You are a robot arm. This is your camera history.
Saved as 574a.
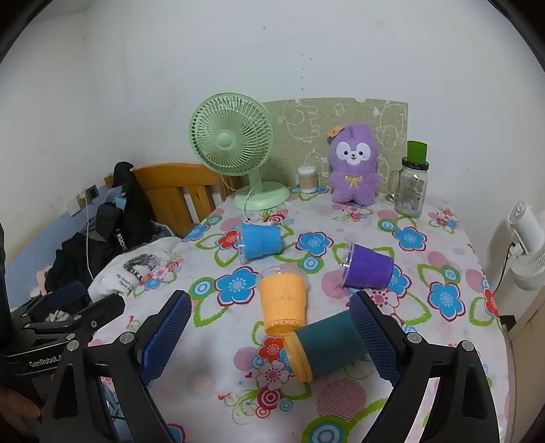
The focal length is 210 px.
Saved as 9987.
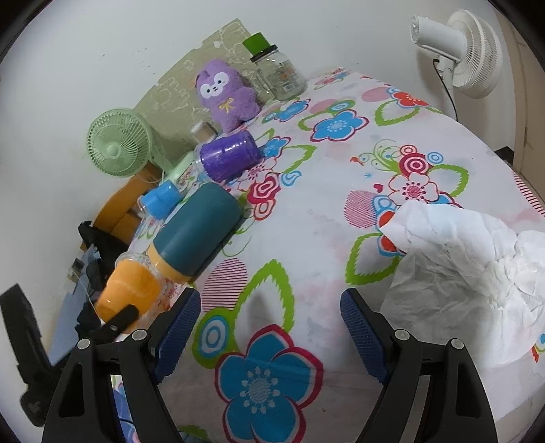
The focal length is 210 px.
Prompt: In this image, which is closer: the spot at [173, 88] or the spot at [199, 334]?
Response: the spot at [199, 334]

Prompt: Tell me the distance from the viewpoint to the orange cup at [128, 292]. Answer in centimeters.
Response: 16.5 cm

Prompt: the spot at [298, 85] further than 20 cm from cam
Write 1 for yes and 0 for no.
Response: 1

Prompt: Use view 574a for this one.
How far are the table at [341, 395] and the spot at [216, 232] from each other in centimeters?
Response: 44.2 cm

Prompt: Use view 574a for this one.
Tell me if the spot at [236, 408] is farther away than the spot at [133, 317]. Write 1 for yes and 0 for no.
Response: 0

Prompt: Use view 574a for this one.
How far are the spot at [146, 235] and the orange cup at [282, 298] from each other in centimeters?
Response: 91.0 cm

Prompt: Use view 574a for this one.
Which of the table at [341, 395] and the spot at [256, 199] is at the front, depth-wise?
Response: the table at [341, 395]

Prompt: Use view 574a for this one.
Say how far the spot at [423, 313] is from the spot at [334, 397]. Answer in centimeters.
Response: 18.3 cm

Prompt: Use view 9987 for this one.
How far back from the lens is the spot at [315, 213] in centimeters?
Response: 17.9 cm

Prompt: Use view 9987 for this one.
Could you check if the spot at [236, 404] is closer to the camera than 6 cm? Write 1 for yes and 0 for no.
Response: 0

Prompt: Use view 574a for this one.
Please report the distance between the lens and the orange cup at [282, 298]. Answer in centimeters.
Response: 25.5 cm

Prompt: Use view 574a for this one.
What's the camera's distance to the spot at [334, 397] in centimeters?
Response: 17.5 cm

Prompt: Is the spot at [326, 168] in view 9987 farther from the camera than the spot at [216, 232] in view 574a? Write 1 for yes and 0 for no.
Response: 0

